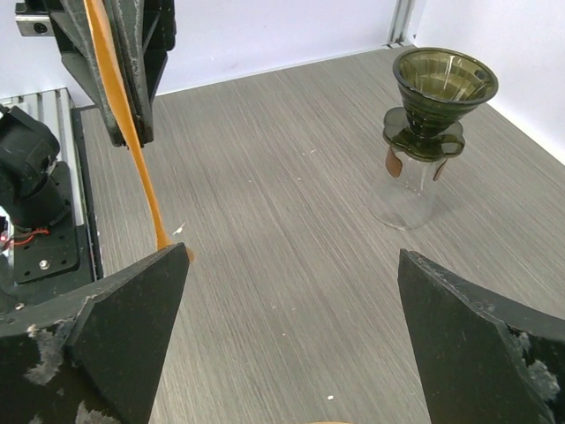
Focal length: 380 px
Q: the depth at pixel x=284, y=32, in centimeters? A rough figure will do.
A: 79 centimeters
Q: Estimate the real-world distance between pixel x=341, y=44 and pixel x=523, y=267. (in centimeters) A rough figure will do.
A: 62 centimeters
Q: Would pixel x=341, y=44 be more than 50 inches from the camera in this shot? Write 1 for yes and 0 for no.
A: 0
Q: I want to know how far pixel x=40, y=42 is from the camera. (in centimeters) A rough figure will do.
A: 65 centimeters
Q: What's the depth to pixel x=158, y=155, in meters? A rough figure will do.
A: 0.61 meters
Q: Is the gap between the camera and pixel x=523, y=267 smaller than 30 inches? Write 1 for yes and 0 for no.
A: 1
